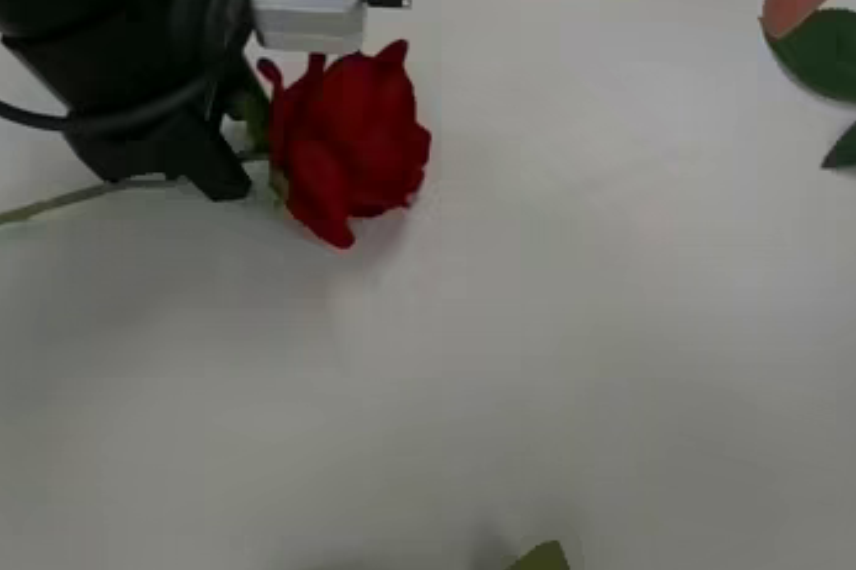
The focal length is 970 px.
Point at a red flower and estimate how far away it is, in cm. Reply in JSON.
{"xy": [358, 134], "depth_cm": 40.9}
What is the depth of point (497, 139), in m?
0.466
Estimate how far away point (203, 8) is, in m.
0.365
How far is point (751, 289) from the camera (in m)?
0.413
